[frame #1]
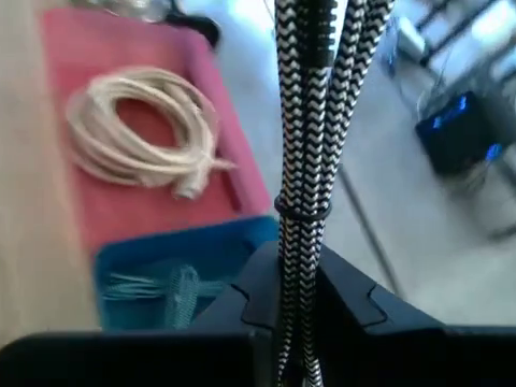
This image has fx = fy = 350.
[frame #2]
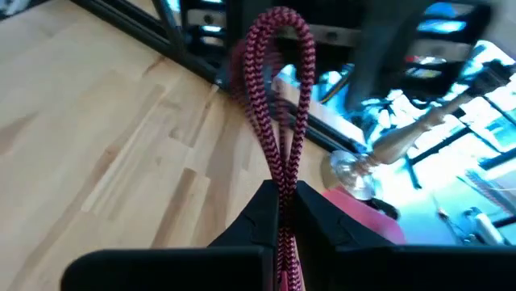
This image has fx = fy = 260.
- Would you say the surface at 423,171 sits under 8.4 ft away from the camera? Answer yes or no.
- No
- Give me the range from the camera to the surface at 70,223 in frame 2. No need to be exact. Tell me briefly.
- Looks like 1 ft.
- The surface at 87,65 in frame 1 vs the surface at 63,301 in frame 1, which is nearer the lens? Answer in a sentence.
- That's the surface at 63,301 in frame 1.
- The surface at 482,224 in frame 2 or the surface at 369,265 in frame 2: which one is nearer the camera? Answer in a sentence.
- The surface at 369,265 in frame 2 is closer.
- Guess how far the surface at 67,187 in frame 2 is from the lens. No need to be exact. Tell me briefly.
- About 1 ft from the camera.
